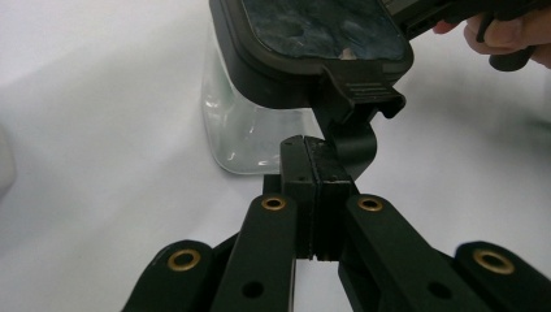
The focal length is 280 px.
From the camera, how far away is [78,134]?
0.481 feet

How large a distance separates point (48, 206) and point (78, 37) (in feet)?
0.360

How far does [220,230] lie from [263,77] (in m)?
0.083

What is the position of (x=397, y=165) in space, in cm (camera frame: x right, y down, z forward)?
(8.6, 0.7, 20.0)

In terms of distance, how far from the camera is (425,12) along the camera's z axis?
0.138 m

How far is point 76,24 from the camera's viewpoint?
17.9 centimetres

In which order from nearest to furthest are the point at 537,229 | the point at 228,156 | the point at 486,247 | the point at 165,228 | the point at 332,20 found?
the point at 486,247, the point at 332,20, the point at 165,228, the point at 228,156, the point at 537,229

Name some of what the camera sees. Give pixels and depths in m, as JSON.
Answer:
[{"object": "lid", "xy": [312, 44], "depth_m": 0.104}]

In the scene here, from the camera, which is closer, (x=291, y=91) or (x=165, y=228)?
(x=291, y=91)

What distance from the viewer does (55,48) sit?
0.166 m

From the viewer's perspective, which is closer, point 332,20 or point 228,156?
point 332,20

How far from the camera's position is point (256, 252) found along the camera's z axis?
0.188ft

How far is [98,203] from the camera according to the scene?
13.4 cm

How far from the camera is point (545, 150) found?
0.261m

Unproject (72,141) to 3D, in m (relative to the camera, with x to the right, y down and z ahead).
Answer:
(-0.105, -0.008, 0.144)

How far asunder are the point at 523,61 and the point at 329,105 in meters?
0.207

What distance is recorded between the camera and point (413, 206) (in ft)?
0.613

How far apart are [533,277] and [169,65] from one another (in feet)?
0.638
